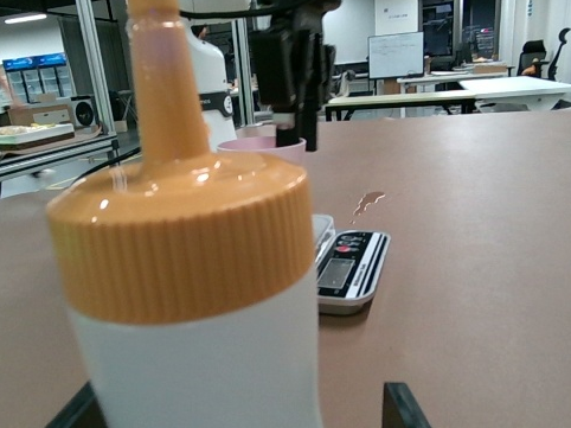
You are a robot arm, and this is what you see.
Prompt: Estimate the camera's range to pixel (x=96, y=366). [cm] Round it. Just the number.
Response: 8

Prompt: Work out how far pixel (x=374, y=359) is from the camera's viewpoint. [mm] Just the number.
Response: 289

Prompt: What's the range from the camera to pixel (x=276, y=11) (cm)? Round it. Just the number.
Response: 43

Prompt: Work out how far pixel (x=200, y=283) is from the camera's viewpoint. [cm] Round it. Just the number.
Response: 7

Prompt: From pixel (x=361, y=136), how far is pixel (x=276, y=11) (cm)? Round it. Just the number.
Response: 81

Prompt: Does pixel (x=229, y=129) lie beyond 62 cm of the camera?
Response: yes

